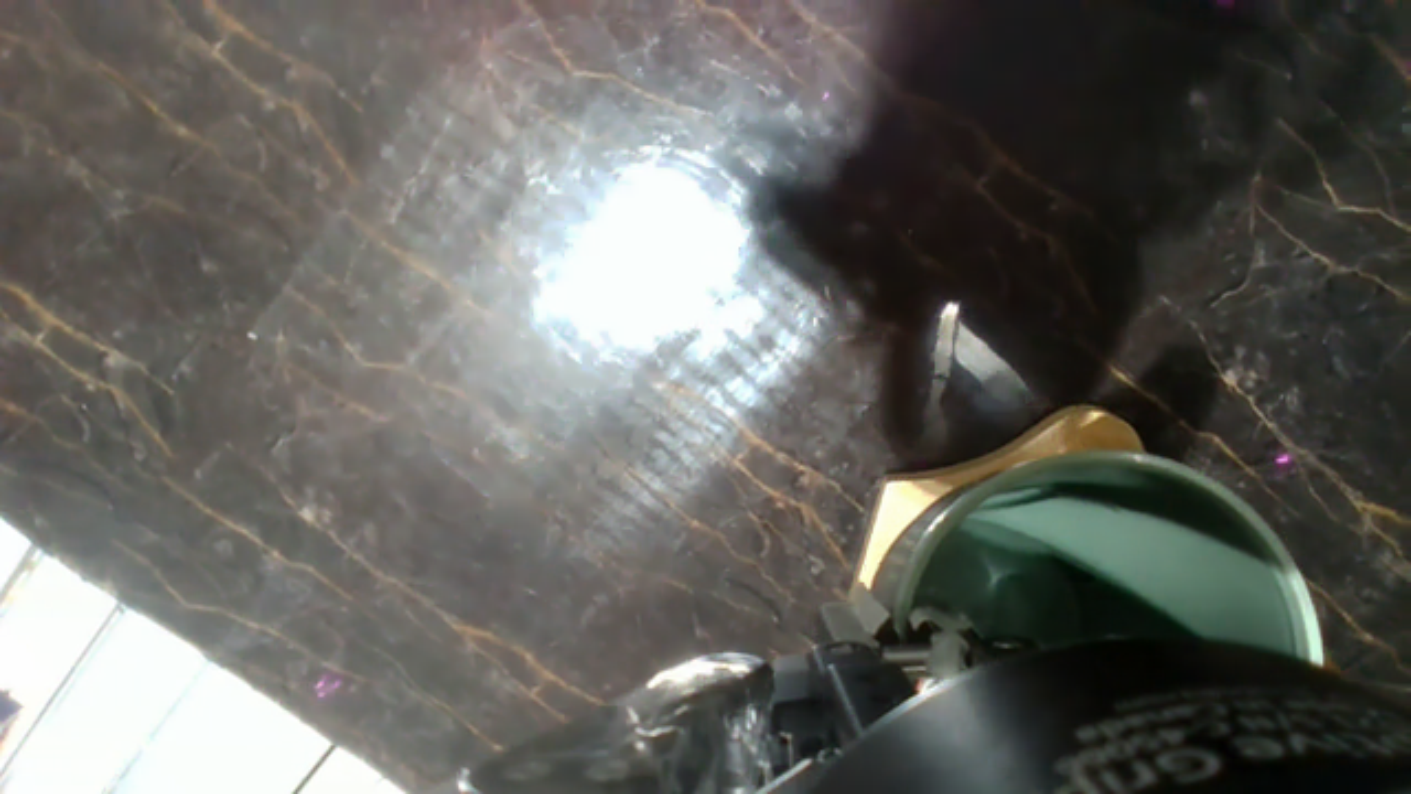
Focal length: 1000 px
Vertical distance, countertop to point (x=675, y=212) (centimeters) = 0.0
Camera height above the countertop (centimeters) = 39.7
